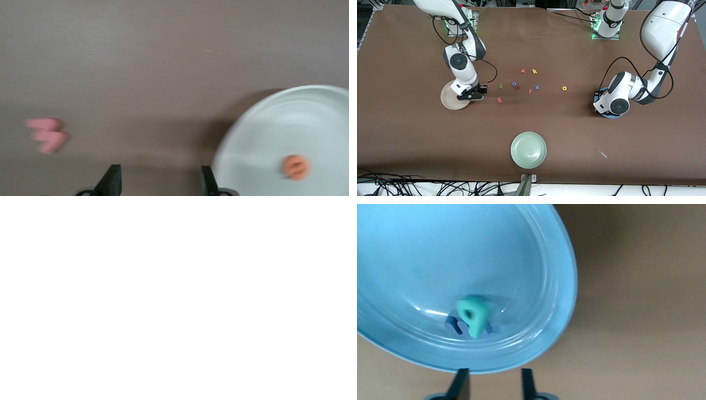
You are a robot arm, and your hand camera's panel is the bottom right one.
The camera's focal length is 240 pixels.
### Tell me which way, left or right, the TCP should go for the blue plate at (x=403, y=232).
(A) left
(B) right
(A)

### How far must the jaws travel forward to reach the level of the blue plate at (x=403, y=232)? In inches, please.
0.2 in

